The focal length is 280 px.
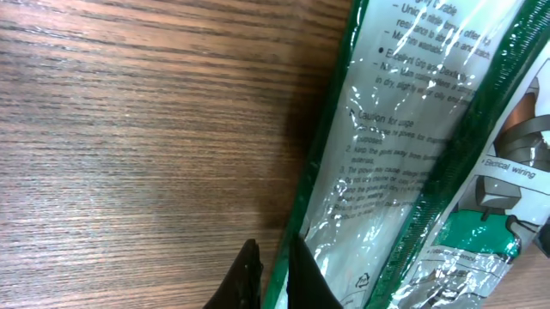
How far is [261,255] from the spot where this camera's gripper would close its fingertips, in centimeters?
2.2

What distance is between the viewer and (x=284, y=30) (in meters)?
0.082

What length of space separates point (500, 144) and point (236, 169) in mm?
97

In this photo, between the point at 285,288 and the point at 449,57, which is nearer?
the point at 449,57

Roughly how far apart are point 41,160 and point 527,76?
0.507 ft

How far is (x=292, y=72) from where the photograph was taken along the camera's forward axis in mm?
87

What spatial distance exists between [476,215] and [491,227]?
0.46 inches

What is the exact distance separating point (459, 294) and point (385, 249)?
5.9 cm

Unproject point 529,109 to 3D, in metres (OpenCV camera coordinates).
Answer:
(0.091, -0.016, 0.099)

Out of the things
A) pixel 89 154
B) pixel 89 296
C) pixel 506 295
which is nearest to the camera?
pixel 89 154

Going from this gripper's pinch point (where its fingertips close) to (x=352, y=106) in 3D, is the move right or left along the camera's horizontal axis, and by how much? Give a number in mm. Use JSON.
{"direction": "right", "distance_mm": 24}

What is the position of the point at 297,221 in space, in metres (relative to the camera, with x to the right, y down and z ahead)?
(0.008, 0.024, 0.099)

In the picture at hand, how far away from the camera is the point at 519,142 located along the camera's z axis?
10.3 cm

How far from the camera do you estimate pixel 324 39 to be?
85 mm

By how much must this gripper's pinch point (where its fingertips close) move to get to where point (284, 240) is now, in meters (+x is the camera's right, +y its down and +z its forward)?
(0.005, 0.002, 0.020)

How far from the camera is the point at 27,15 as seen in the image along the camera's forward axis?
6.6cm

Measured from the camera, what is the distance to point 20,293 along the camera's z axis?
0.314 ft

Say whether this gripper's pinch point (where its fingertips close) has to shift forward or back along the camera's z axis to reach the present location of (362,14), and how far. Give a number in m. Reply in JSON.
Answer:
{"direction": "back", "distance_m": 0.018}

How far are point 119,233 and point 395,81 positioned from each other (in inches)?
4.06

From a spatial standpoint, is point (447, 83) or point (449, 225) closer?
point (447, 83)

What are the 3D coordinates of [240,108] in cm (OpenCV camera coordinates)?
(-1.1, -1.5, 8.8)

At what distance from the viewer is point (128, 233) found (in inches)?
3.79

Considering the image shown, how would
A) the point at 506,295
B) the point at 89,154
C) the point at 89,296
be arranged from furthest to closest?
1. the point at 506,295
2. the point at 89,296
3. the point at 89,154

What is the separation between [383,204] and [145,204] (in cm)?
8.4

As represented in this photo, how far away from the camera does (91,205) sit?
3.50 inches

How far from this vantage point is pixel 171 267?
0.107m

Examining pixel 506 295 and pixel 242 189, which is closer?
pixel 242 189
